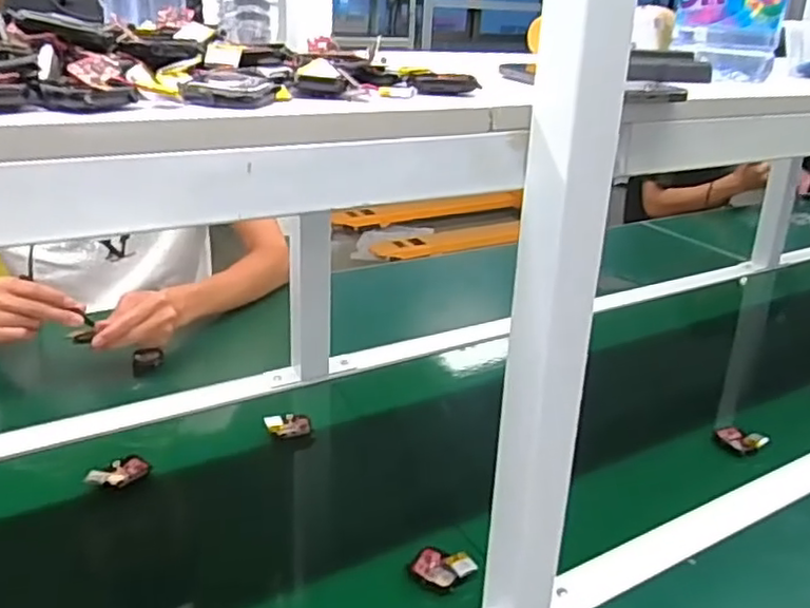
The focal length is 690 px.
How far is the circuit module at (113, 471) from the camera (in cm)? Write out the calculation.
Edges: (88, 484), (148, 462)
Actual size ≈ 6.5 cm
Size in pixels = sqrt((148 - 88)^2 + (484 - 462)^2) = 64 px
Distance = focal length * actual size / size in pixels = 690 * 6.5 / 64 = 70.1 cm
